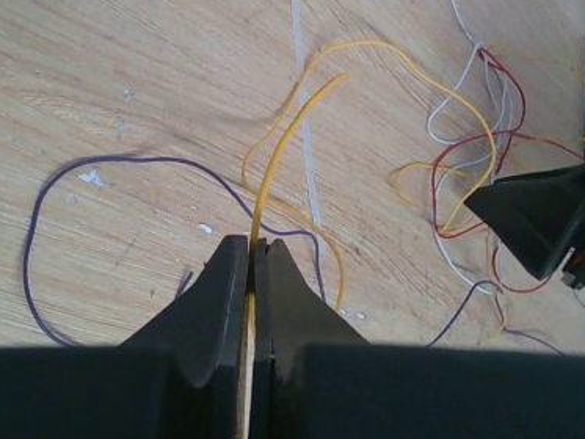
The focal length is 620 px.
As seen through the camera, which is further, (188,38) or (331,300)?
(331,300)

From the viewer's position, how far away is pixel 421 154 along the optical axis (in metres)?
0.434

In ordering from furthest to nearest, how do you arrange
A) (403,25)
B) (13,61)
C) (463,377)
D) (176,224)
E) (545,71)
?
1. (545,71)
2. (403,25)
3. (176,224)
4. (13,61)
5. (463,377)

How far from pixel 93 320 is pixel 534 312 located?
0.401 m

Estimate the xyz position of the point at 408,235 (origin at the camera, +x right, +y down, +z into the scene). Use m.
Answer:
(0.078, 0.011, 0.427)

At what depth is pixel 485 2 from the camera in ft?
1.595

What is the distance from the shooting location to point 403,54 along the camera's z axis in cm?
41.7

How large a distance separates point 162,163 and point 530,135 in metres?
0.362

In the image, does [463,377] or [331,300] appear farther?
[331,300]

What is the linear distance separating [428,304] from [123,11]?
287mm

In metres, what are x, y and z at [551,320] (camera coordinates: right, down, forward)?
(0.229, 0.089, 0.565)

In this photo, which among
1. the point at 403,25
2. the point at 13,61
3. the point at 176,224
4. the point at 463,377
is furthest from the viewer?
the point at 403,25

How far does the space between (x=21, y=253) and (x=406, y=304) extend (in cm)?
26.3

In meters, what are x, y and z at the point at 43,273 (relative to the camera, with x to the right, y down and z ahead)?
(-0.107, 0.023, 0.259)

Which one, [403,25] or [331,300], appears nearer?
[331,300]

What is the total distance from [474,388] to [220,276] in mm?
81

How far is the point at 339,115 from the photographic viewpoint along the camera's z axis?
379 mm

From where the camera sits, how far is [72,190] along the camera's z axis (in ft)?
0.873

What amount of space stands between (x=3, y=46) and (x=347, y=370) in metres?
0.255

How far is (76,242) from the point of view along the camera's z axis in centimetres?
26.8

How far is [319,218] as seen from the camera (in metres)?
0.369

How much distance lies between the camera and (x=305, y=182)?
36.1 cm

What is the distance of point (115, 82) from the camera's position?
27.8 centimetres
